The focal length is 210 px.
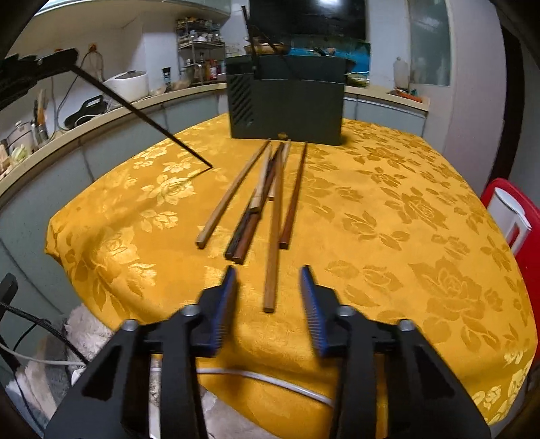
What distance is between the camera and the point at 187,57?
1077mm

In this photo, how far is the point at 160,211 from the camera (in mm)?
193

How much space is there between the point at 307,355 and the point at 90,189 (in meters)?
0.383

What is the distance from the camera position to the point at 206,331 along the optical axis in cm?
7.0

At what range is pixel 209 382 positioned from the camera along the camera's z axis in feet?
0.260

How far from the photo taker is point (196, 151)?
0.330m

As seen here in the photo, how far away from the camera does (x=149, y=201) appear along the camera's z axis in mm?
209

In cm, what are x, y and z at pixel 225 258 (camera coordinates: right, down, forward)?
(-3.0, 2.6, 14.4)

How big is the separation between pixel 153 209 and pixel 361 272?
20.4 cm

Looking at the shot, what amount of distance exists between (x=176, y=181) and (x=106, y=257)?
0.135 m

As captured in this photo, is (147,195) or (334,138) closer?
(147,195)

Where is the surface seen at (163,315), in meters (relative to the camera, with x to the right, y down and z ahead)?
(-0.064, 0.057, 0.107)

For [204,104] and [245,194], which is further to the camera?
[204,104]

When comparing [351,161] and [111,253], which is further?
[351,161]

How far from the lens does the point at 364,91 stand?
0.795 metres

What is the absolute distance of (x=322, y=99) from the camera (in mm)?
289

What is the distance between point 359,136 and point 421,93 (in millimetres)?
925
